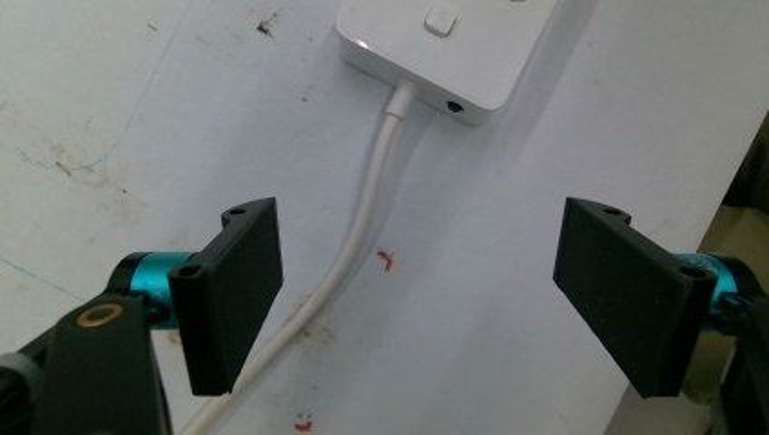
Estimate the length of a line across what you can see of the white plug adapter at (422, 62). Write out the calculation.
Real size ≈ 8.3 cm
Edges: (350, 62), (525, 62)
Apparent size = 525 − 350 = 175 px
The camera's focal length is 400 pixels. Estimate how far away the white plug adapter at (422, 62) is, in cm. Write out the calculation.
Depth = focal length × real size ÷ apparent size = 400 × 8.3 ÷ 175 = 19.0 cm
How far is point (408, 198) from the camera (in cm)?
20.6
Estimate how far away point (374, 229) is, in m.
0.20
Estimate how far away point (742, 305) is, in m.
0.07
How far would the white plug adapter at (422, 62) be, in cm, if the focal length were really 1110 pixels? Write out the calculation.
Depth = focal length × real size ÷ apparent size = 1110 × 8.3 ÷ 175 = 52.6 cm
